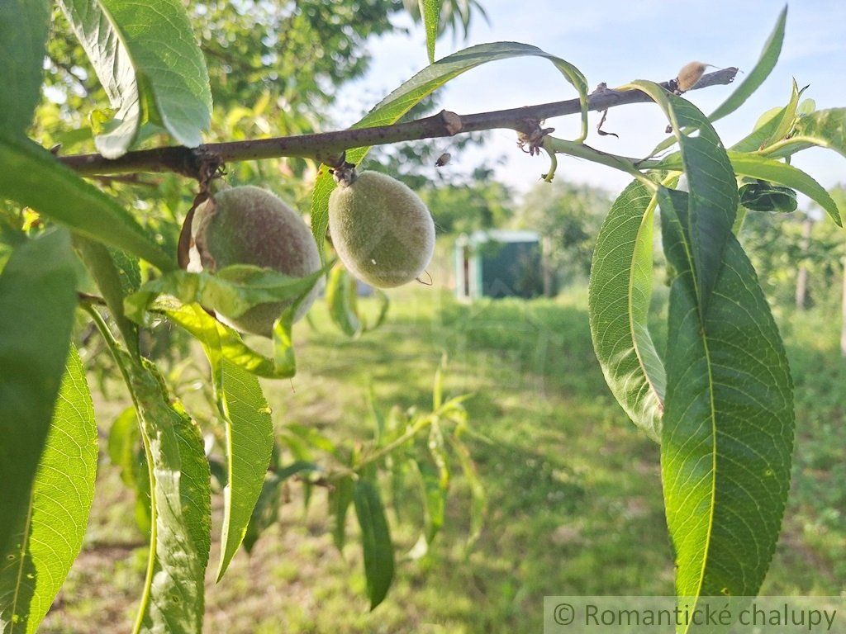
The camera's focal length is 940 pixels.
When you look at this picture and think about how far things are from the camera, which would you say is nearer, the green leaf @ x=724, y=422 or the tree branch @ x=363, y=134?
1. the tree branch
2. the green leaf
2.
I'm curious how wide the green unripe peach @ x=254, y=245 is.
1. 3.5 centimetres
2. 7.0 centimetres
1.
I need the actual distance from the green leaf @ x=724, y=422 to the tree branch @ x=363, y=134, not the on-screen one.
1. 23.2 centimetres
2. 79.7 centimetres
3. 12.5 centimetres
4. 43.0 centimetres
3.
What width must the gripper clear to close on the green leaf @ x=724, y=422?
1. 3.1 centimetres
2. 1.4 centimetres
1.
